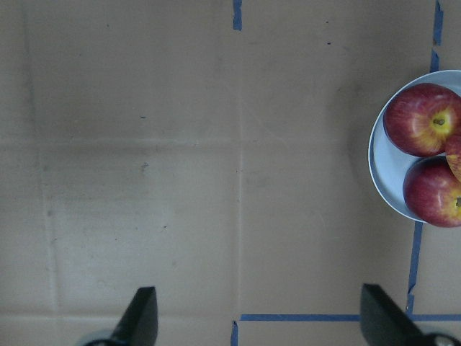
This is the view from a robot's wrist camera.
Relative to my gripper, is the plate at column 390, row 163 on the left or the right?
right
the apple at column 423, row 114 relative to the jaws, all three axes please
18.2 cm right / 9.6 cm up / 19.2 cm forward
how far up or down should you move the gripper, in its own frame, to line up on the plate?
4.1 cm up
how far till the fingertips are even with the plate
around 25.5 cm
